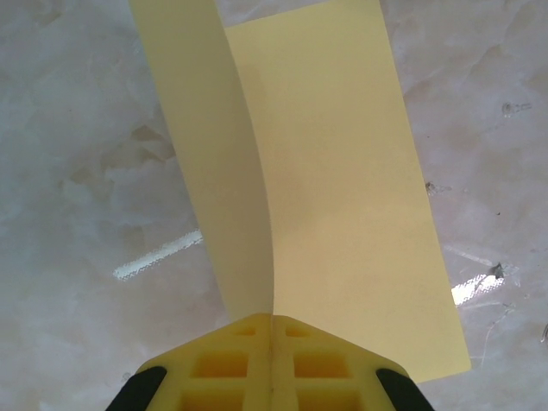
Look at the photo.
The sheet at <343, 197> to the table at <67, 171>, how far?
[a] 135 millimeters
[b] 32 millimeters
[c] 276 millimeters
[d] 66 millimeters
a
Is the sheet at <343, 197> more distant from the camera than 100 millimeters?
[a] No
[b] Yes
b
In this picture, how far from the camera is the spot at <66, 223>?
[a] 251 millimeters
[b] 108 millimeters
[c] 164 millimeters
c
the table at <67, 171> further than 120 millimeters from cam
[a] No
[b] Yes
b
